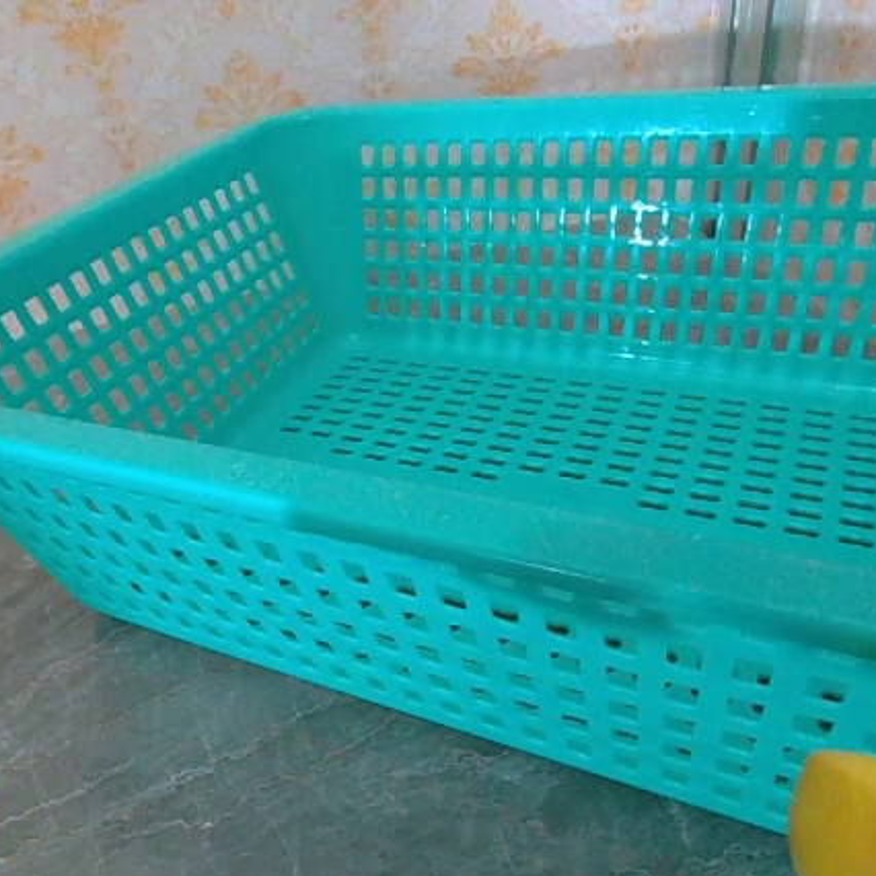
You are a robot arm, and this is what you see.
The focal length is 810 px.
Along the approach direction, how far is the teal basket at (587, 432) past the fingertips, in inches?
8.6
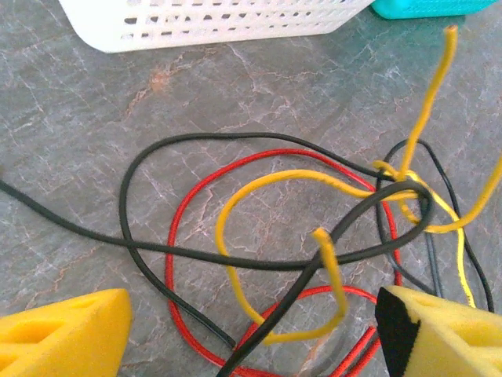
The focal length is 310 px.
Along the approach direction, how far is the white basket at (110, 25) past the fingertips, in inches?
3.7
